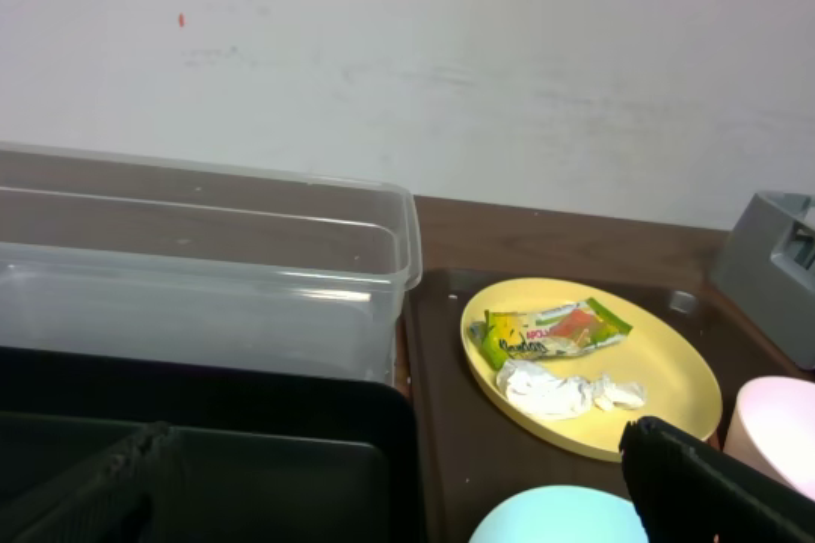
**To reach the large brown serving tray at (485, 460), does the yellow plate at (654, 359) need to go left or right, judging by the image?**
left

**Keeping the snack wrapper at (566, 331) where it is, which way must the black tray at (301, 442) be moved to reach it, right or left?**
right

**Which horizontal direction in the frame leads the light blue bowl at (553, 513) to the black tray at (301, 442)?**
left

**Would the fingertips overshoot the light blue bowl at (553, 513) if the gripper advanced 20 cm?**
yes

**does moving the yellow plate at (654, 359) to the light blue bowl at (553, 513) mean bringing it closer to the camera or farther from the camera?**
closer

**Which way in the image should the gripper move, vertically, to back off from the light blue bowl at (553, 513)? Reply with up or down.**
up

